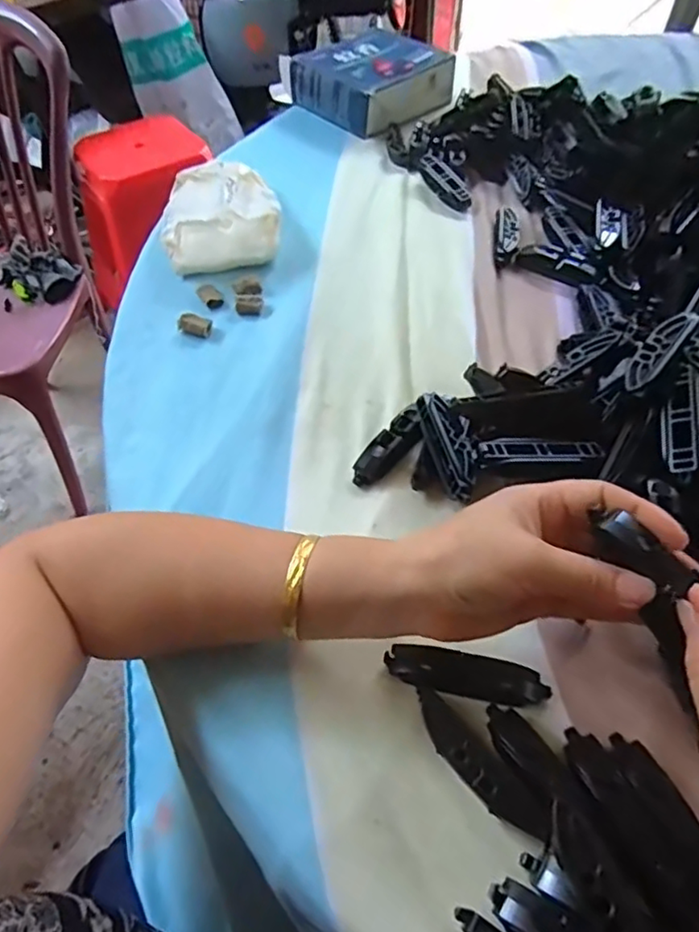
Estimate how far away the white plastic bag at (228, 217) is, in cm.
56.8
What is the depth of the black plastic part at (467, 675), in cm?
31.0
